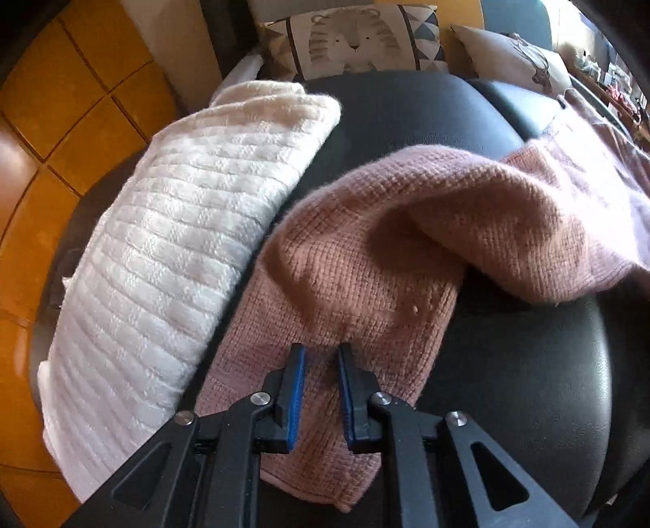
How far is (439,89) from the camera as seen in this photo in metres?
0.200

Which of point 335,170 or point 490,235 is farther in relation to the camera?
point 335,170

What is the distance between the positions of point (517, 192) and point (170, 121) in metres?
1.229

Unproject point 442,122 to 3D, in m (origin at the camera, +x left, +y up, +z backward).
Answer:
(-0.113, 0.147, -0.175)

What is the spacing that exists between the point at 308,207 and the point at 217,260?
7.1 centimetres

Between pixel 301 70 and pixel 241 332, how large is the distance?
2.539ft

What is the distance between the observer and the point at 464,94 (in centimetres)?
19.1

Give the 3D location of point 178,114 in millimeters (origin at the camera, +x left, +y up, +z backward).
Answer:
(660, 781, -824)

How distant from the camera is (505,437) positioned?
86 mm

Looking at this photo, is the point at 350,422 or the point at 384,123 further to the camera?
the point at 384,123

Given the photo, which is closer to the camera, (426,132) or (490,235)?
(490,235)

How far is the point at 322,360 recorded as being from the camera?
0.382ft

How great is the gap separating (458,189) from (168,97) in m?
1.254

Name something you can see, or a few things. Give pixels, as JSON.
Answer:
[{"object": "folded white knit garment", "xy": [171, 252]}]

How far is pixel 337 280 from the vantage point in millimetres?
125

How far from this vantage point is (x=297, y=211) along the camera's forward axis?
0.409ft

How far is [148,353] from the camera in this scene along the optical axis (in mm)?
133

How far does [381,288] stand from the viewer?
12.4 centimetres
